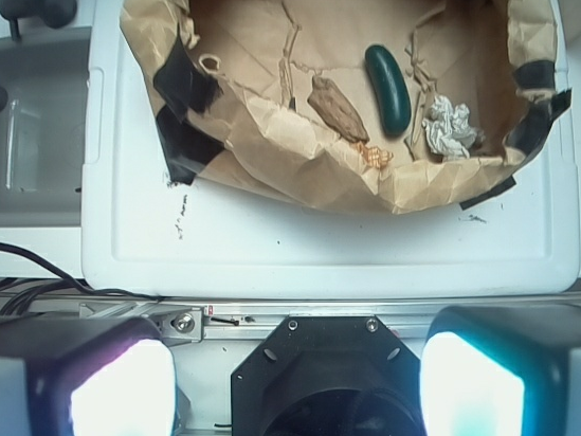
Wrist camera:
From where this photo was taken, how far away is the chip near <337, 107>? 27.5 cm
is pixel <212, 262> further away than 13 cm from cam
Reply YES or NO. YES
Work out how far pixel <456, 49> is from the camera's viewpoint. 27.6 cm
Range to pixel <507, 253>? 27.2 cm
distance from pixel <368, 33> to the chip near <337, 107>? 7.1 cm
Compute the depth of pixel <188, 267> in camera coordinates. 27.2 cm
